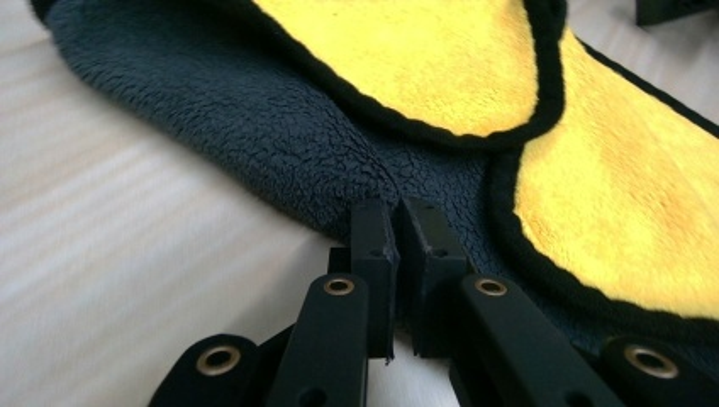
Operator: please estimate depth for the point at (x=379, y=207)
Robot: about 9.5 cm
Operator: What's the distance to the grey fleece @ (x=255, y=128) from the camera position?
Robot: about 10.2 cm
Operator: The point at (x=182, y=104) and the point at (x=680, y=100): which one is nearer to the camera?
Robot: the point at (x=182, y=104)
